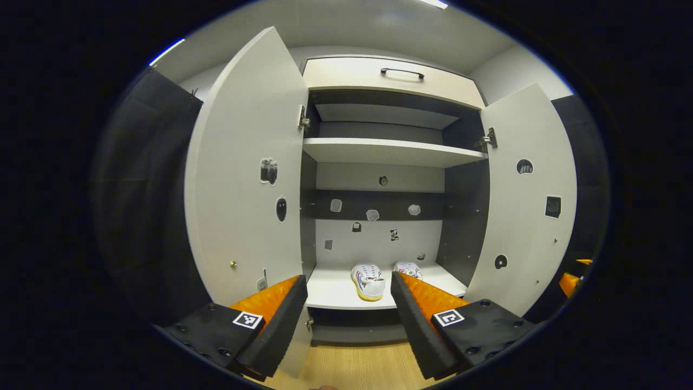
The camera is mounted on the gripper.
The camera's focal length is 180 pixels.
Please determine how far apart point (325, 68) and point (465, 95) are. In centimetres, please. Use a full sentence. Point (325, 68) and point (465, 95) are 40.1 centimetres apart.
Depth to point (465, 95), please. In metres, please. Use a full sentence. The camera is separated from point (465, 95) by 0.328 metres.
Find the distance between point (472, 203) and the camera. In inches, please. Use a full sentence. From the viewpoint of this photo, point (472, 203) is 17.2 inches away.
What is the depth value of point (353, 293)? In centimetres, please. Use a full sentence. Point (353, 293) has a depth from the camera of 43.8 centimetres.
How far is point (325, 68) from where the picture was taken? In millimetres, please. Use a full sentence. Relative to the camera, point (325, 68) sits at a depth of 335 millimetres.
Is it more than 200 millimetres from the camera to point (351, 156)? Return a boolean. true
